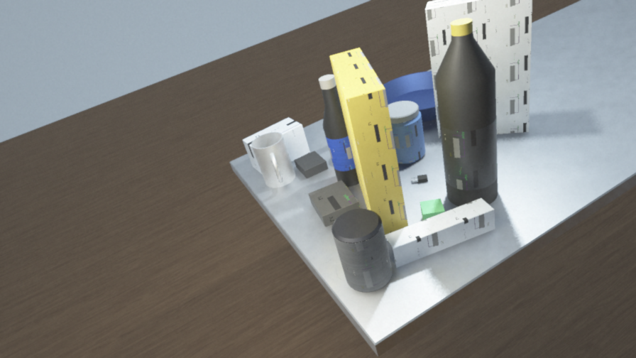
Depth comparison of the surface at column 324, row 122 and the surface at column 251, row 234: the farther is the surface at column 251, row 234.
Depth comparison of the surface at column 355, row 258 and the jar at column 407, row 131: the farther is the jar at column 407, row 131.
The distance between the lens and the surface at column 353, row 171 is 871 millimeters.
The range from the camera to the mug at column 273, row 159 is 889 millimeters.
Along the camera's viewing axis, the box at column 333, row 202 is 812 millimeters out.
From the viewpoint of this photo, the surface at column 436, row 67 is 870 millimeters away.
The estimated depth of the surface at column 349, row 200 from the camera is 803 millimeters.
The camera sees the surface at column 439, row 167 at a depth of 868 millimeters.
